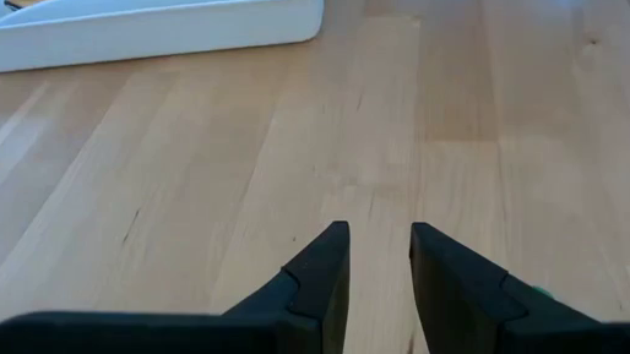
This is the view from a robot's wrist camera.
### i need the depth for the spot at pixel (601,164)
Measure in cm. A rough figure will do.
About 20 cm.

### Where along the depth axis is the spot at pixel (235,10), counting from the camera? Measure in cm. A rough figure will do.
About 29 cm.

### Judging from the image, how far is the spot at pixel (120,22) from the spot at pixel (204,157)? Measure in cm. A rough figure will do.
About 14 cm.

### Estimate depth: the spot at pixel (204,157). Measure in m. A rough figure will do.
About 0.26 m.

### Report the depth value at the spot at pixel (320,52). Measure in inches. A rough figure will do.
About 12 in.

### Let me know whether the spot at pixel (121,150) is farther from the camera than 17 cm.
Yes.

